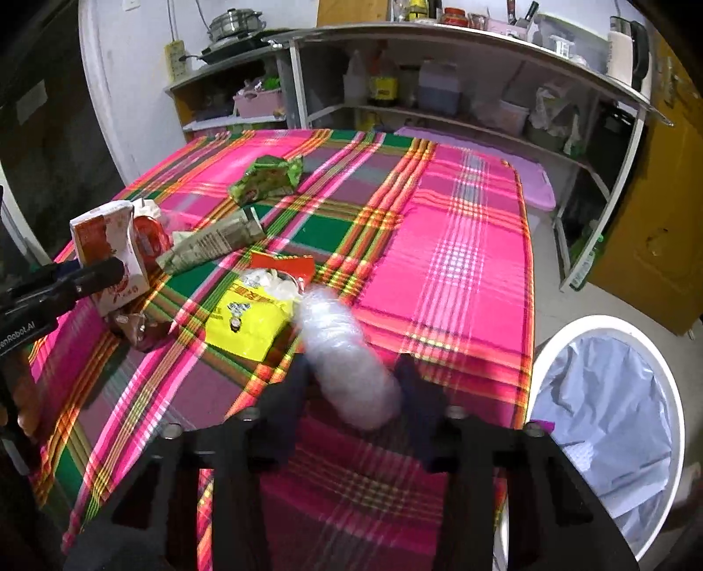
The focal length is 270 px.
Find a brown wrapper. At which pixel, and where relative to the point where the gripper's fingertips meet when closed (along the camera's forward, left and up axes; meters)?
(136, 327), offset (0.000, 0.134, 0.016)

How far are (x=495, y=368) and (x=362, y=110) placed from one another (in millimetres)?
1167

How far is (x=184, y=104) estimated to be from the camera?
87.0 centimetres

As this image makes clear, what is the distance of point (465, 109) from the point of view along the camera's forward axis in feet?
2.426

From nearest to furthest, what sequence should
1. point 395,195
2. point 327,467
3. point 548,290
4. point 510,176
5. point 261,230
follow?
point 327,467 < point 261,230 < point 395,195 < point 510,176 < point 548,290

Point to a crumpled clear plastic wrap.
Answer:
(347, 365)

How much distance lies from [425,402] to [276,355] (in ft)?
0.268

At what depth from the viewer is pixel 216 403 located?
0.117 m

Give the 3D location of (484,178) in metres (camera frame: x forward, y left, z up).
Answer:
(0.238, -0.140, 0.122)

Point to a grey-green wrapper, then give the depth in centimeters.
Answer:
(215,242), 17.4 centimeters

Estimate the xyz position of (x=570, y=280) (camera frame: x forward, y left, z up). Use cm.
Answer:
(70.8, -76.7, 5.3)

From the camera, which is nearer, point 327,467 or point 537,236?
point 327,467

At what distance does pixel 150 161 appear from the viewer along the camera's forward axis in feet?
2.979

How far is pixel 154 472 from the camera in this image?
4.7 cm

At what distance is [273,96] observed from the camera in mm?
694

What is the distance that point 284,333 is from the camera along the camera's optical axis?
0.142 metres

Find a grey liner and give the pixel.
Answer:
[615, 422]

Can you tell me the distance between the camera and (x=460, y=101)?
731mm

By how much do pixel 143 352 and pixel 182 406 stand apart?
0.178ft

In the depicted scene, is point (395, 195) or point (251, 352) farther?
point (395, 195)

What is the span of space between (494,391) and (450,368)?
0.026 m
